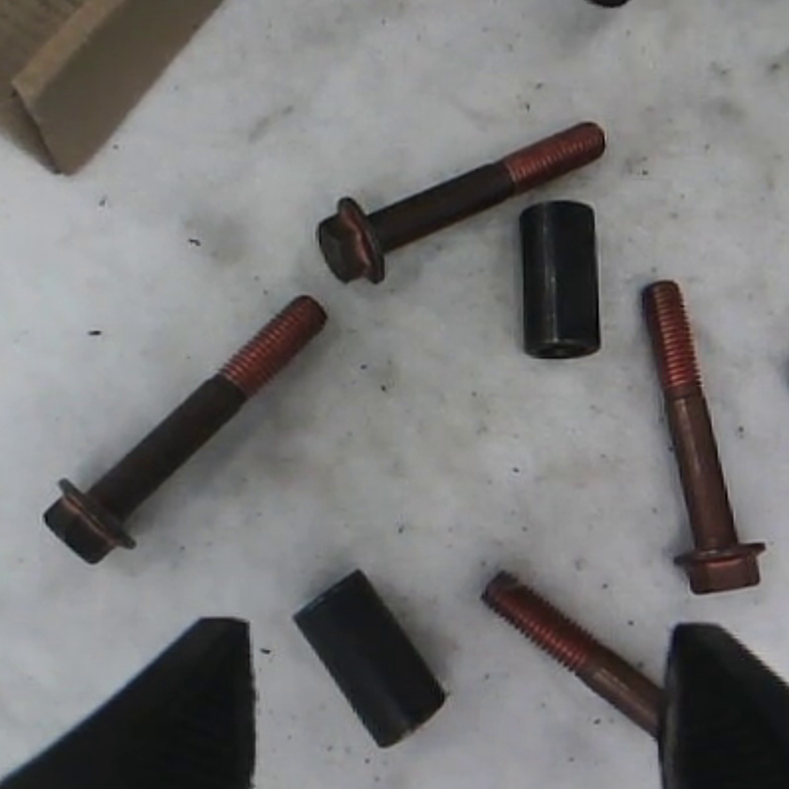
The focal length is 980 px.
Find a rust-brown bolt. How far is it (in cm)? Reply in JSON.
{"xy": [718, 563], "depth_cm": 21.5}
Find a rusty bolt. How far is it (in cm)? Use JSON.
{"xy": [635, 696], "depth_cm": 21.2}
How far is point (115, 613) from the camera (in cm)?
21.1
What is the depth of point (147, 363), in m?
0.220
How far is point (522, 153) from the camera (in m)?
0.231
